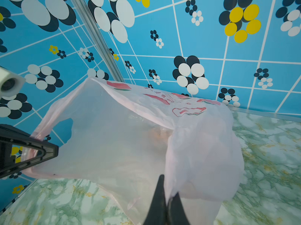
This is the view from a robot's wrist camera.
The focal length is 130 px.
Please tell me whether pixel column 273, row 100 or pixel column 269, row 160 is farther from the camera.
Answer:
Pixel column 273, row 100 sits farther back.
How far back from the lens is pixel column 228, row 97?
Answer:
Roughly 471 mm from the viewpoint.
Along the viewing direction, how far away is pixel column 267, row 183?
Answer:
Roughly 274 mm.
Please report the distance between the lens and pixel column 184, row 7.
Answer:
373 mm.
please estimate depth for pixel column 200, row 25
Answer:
The depth is 377 mm.
